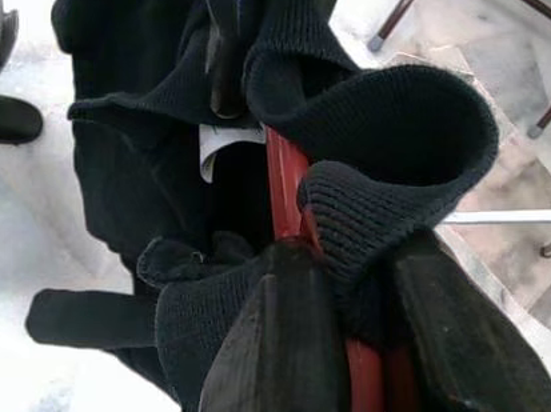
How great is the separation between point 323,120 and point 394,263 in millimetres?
35

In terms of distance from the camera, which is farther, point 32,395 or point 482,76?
point 482,76

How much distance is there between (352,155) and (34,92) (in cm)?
79.2

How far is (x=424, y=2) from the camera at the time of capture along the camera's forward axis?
3.518ft

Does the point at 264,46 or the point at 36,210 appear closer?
the point at 264,46

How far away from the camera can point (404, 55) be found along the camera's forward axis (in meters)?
1.043

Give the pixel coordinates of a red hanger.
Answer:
(292, 199)

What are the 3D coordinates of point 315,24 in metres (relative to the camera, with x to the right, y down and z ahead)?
(0.009, -0.038, 0.117)

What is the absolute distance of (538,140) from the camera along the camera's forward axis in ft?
3.801

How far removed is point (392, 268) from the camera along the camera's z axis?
6.9 cm

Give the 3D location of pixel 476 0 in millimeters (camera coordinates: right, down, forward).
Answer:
(415, -421, 1126)

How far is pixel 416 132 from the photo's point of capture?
0.089 m

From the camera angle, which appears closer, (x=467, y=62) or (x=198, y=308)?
(x=198, y=308)

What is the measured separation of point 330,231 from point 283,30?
2.30 inches

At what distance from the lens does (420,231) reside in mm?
73

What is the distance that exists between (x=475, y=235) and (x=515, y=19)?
0.481 metres

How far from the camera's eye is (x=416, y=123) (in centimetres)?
8.8

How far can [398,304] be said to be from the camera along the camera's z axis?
0.066 metres
